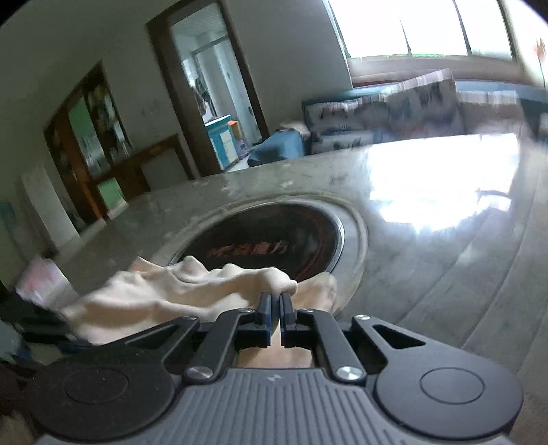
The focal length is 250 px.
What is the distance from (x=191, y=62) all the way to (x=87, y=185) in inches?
99.54

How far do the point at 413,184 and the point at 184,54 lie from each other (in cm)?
408.1

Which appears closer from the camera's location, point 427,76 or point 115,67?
point 427,76

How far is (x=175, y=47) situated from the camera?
189.6 centimetres

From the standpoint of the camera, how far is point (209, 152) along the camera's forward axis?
8.347 ft

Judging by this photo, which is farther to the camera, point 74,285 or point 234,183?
point 234,183

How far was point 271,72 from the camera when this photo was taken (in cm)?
173.4

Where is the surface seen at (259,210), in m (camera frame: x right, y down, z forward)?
(-0.028, -0.049, 0.424)

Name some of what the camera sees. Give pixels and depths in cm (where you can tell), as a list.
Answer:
- inset (274, 236): 34.1 cm
- table (445, 260): 21.1 cm
- doorway (206, 103): 347.2 cm
- garment (164, 294)
- wooden cabinet (86, 137): 344.1 cm

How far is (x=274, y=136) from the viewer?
1697 millimetres

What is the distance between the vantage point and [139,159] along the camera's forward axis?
1.92m

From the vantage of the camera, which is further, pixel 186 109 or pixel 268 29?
pixel 186 109

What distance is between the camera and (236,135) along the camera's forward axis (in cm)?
373.8

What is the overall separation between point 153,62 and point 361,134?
2.09m

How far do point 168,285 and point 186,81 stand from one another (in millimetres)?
2616

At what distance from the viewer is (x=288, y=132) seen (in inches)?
65.89

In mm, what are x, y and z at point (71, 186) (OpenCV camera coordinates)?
(-3596, -927, 3310)

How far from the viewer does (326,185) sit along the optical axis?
0.43 m
